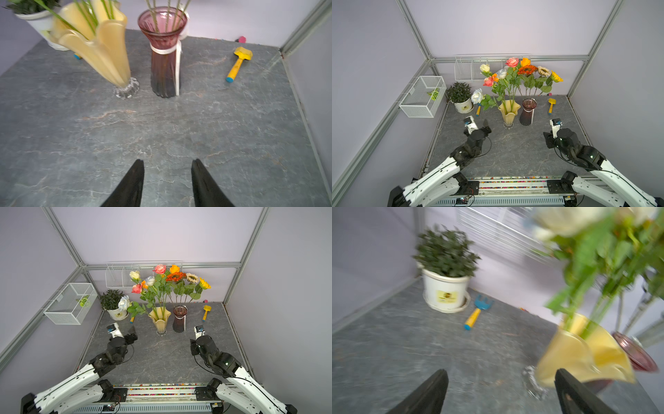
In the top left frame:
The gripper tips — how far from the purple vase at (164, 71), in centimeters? 24.1
